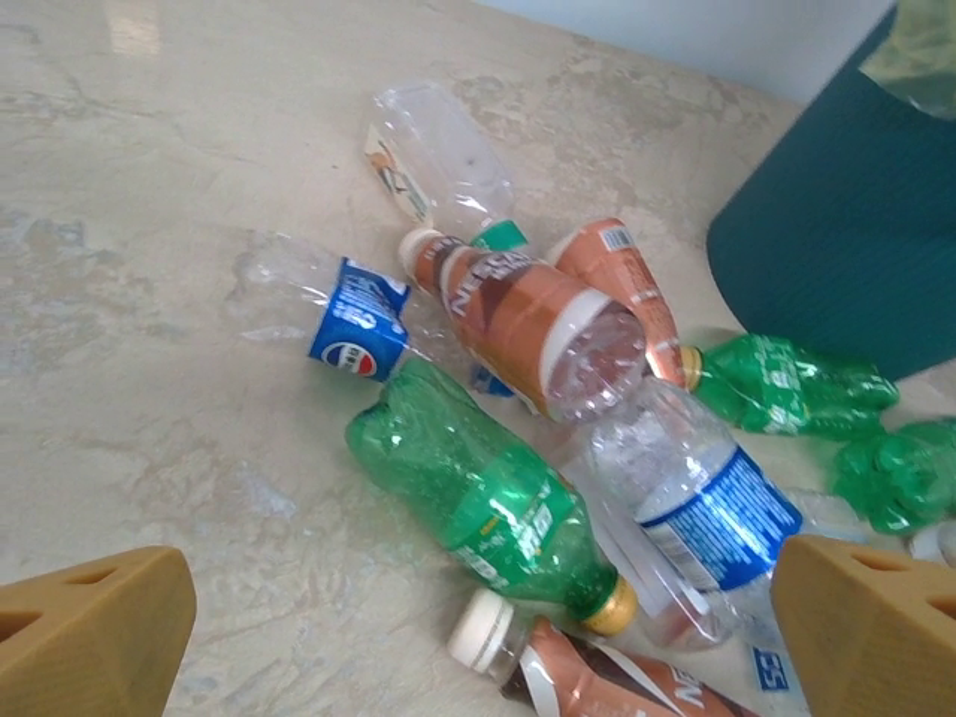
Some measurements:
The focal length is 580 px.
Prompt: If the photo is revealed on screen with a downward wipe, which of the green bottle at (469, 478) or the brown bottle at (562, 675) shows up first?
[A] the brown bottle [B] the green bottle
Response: [B]

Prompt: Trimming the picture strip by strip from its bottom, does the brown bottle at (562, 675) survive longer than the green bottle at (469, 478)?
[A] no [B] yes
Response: [A]

